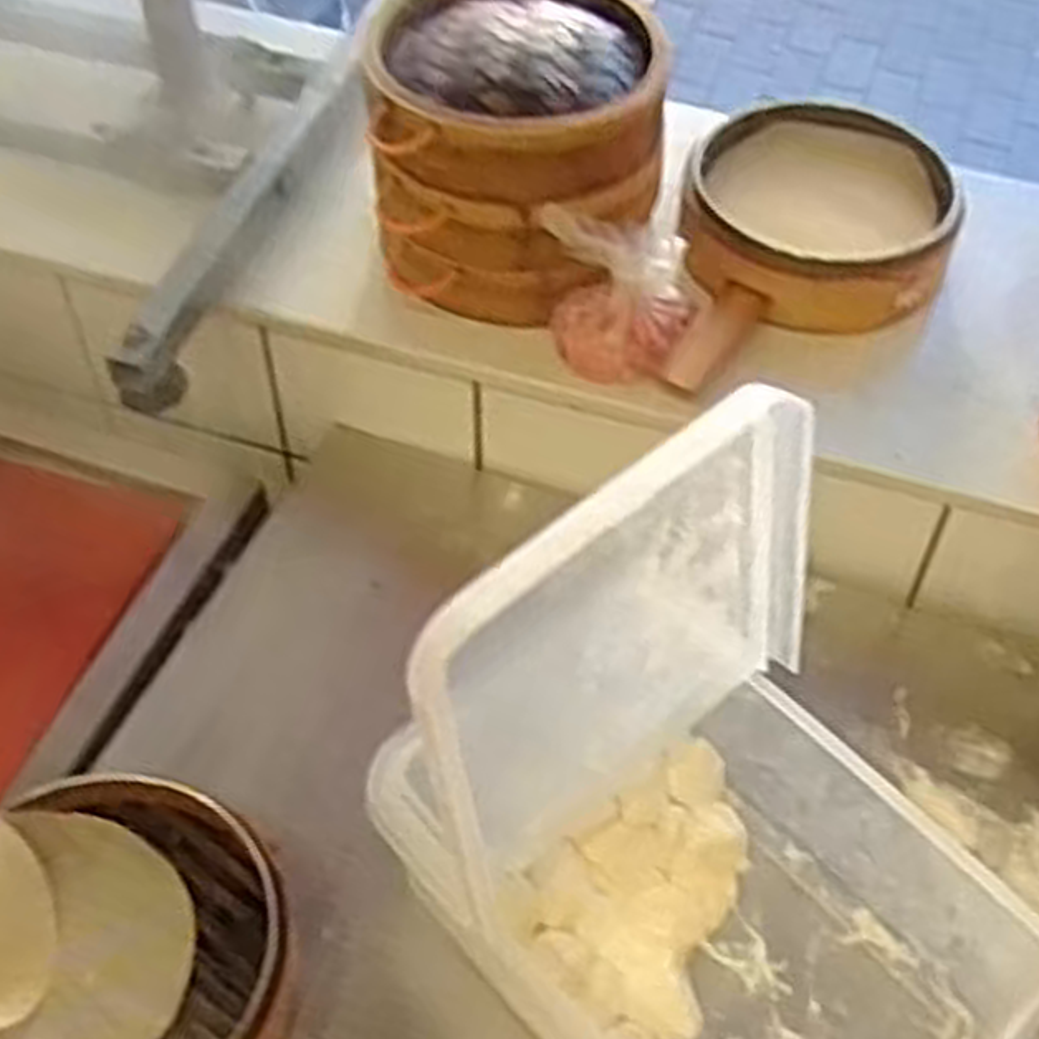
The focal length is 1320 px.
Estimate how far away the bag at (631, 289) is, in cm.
79.1
